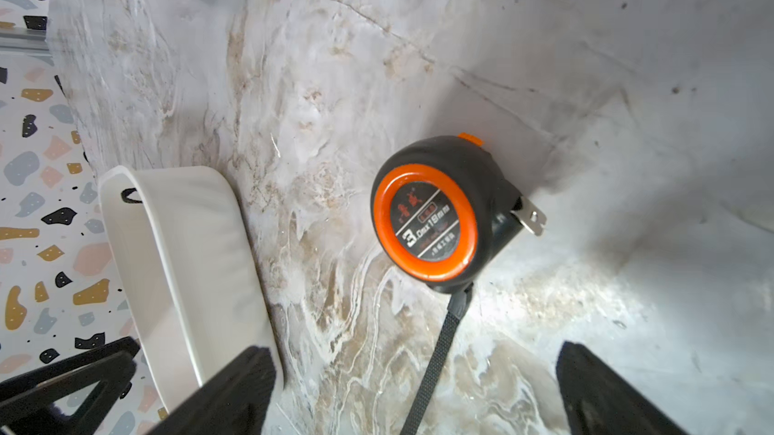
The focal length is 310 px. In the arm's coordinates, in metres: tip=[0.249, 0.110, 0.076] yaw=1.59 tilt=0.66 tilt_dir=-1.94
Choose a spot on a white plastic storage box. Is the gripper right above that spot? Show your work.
White plastic storage box: at (177, 237)
Where the gripper would land: (497, 273)
Offset right in the picture ≈ -0.215 m
Offset up in the picture ≈ -0.016 m, ignoring height (the point only appears above the landing spot because of the viewpoint)
Picture right, in the arm's axes = (cos(yaw), sin(yaw)) = (cos(1.59), sin(1.59)) = (-0.019, 1.000)
Picture up, in the arm's axes = (-sin(yaw), cos(yaw)) = (-1.000, -0.019)
Move = offset right × picture right + offset up × picture up = -0.215 × (-0.019, 1.000) + (-0.016) × (-1.000, -0.019) = (0.020, -0.215) m
Target = tip + move = (0.249, 0.110) + (0.020, -0.215) = (0.269, -0.105) m
Length of the move = √(0.020² + (-0.215)²) = 0.216 m
Lined up (within 0.02 m)? 0.216 ≥ 0.02, so no
